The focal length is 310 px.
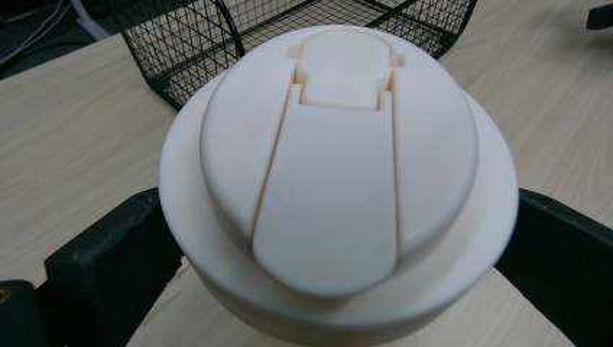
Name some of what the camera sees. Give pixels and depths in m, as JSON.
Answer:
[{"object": "lid", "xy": [340, 166], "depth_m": 0.056}]

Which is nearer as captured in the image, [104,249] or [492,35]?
[104,249]

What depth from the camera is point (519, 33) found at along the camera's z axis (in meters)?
0.413

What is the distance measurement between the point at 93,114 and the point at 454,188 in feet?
1.239

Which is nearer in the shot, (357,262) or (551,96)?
(357,262)

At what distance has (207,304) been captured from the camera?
21.8cm

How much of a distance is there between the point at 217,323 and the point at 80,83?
32.6 cm

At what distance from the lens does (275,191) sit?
0.178 feet

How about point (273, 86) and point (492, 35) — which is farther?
point (492, 35)

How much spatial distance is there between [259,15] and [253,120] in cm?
44.4

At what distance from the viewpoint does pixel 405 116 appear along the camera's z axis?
0.062 meters

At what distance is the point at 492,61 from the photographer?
0.377 metres

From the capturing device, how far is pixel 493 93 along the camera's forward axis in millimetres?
343

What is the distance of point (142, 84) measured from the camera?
1.174 feet

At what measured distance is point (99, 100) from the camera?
0.343 m

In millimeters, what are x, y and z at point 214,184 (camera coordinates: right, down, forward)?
(-16, 2, 56)

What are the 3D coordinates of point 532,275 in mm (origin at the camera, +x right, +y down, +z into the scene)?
(55, 25, 75)

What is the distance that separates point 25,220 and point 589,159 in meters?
0.495
